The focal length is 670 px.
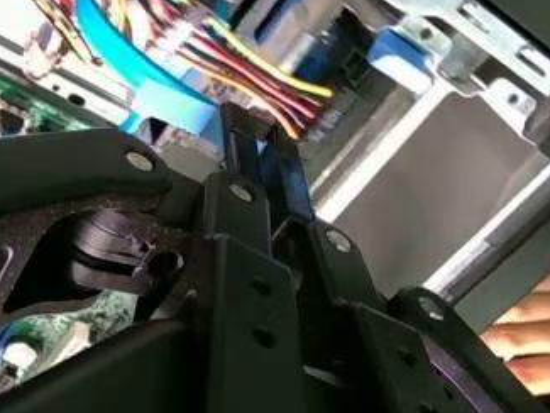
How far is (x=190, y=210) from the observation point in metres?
0.12

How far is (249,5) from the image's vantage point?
0.24 metres

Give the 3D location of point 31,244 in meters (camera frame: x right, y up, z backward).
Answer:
(-0.036, -0.006, -0.094)

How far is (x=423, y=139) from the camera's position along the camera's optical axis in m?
0.29

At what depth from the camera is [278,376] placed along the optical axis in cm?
8.0

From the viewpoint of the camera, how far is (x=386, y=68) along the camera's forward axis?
7.12 inches

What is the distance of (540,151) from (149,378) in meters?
0.15

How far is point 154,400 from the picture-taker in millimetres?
76

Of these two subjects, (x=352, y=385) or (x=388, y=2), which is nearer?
(x=352, y=385)

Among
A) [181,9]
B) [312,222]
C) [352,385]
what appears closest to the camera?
[352,385]

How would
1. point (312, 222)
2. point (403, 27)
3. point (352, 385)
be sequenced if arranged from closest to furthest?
point (352, 385), point (312, 222), point (403, 27)

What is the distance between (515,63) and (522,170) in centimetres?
5.3

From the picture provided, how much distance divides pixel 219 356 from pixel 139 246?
0.130 feet

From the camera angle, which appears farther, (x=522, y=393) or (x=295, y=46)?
(x=295, y=46)

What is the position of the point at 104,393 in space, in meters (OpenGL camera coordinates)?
(-0.019, -0.021, -0.073)

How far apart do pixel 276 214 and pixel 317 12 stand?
0.08 metres

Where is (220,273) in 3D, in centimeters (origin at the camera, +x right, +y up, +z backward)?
(-0.8, -0.9, -9.2)

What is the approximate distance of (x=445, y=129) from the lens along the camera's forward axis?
27.9 cm

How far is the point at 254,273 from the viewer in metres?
0.10

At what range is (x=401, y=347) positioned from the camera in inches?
3.91

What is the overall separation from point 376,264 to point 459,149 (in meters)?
0.06

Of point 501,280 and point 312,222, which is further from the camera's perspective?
point 501,280

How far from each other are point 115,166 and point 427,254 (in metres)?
0.17
